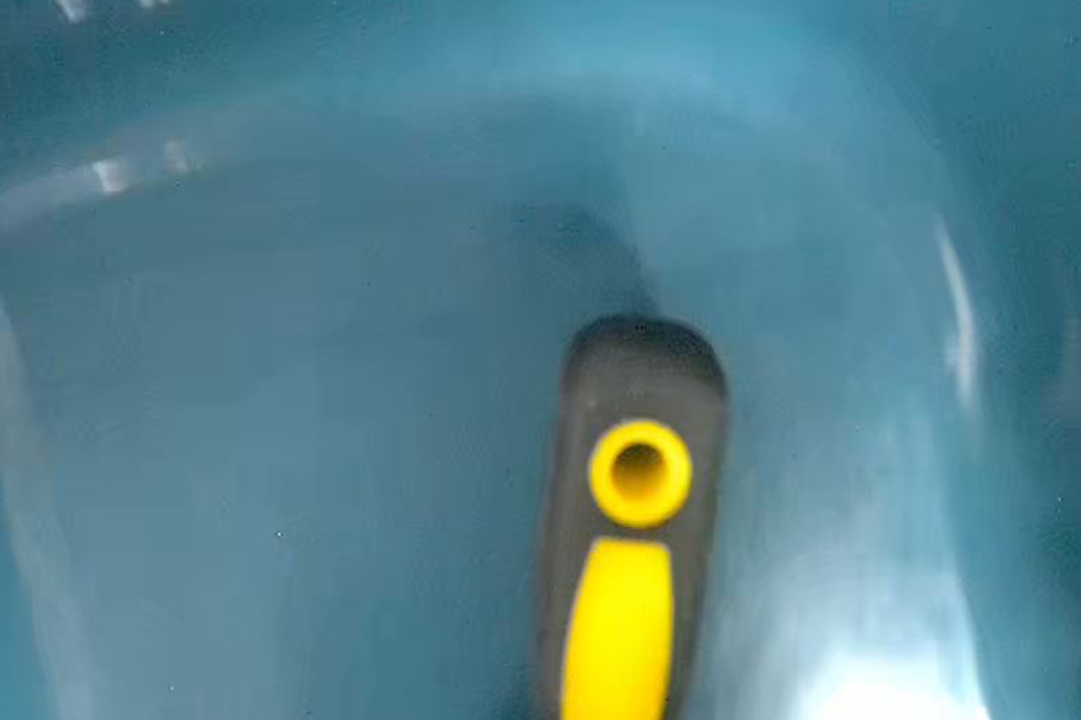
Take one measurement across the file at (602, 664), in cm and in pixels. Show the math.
Real span ≈ 1.3 cm
Opposite edges: (533, 656), (688, 676)
Span in pixels = √((688 - 533)² + (676 - 656)²) = 156 px
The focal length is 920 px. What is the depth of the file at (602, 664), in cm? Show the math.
Distance from the camera = focal length × real span / span in pixels = 920 × 1.3 / 156 = 7.7 cm
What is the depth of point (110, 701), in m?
0.10
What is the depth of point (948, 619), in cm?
9.8
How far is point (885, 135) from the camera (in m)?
0.09
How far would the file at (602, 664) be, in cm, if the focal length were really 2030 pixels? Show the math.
Distance from the camera = focal length × real span / span in pixels = 2030 × 1.3 / 156 = 16.9 cm
